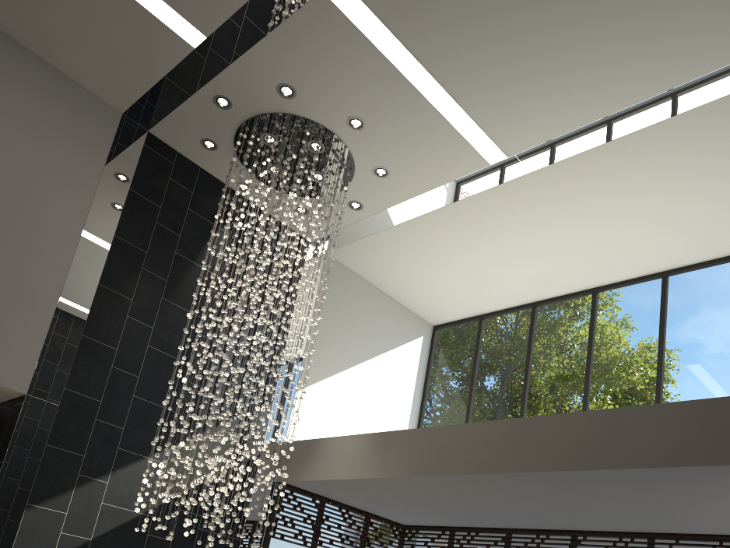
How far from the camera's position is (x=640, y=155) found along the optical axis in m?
6.66

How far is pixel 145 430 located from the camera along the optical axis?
668cm

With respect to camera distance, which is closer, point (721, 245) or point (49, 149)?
point (49, 149)

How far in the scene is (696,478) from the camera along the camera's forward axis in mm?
4712

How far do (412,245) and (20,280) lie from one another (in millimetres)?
4451

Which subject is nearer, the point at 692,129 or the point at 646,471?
the point at 646,471

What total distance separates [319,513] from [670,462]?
14.8ft

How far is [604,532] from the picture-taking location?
690cm

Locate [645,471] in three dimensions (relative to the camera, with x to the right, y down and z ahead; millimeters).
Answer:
(2082, 1436, 4778)

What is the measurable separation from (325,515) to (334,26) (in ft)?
17.2

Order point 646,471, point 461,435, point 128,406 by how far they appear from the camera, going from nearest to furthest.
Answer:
point 646,471 < point 461,435 < point 128,406

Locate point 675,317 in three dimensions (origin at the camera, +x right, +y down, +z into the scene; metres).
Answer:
(3.55, 0.50, 7.75)

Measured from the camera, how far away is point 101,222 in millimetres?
6997

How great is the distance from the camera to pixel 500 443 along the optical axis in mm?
5710

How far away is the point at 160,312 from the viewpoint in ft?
23.6

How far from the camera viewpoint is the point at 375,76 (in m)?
6.45

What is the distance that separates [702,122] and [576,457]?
3.13 meters

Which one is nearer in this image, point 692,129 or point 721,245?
point 692,129

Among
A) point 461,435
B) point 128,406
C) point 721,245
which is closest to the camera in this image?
point 461,435

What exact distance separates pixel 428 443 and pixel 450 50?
3.39 meters

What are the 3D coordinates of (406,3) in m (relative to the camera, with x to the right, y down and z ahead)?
(0.32, -2.02, 5.78)

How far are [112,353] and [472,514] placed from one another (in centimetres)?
429

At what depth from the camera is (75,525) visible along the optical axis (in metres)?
5.93
